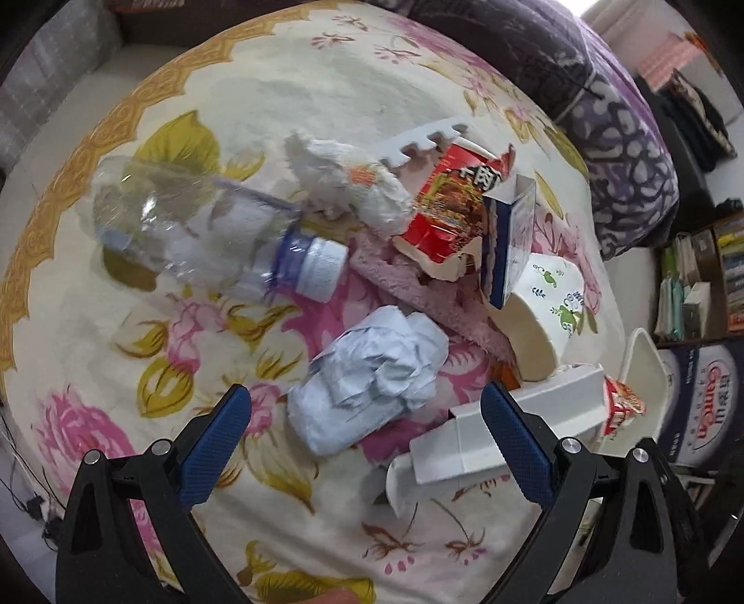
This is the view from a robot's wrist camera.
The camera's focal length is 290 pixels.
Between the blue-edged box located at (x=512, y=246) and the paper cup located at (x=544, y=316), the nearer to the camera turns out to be the blue-edged box.
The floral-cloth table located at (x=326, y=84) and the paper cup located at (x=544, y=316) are 246 mm apart.
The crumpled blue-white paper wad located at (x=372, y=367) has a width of 50 mm.
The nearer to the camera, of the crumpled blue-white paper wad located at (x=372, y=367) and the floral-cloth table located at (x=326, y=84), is the crumpled blue-white paper wad.
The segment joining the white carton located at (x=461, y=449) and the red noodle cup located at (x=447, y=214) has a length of 127 mm.
